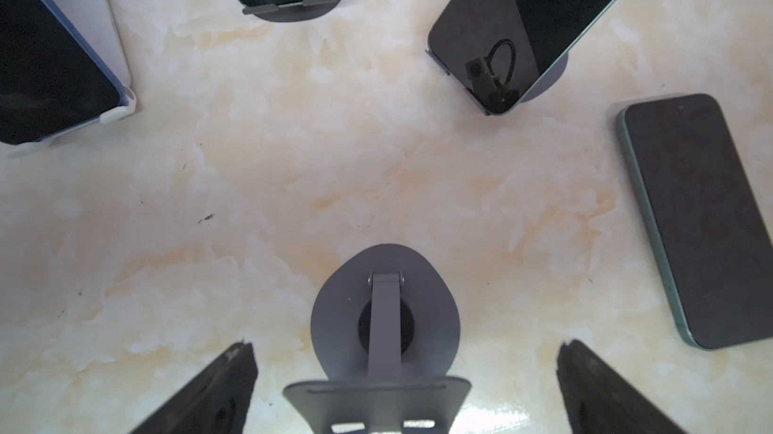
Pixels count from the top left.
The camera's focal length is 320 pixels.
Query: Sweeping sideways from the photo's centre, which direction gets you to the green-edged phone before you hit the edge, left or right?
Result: right
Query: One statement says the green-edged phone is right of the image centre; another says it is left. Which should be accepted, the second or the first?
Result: the first
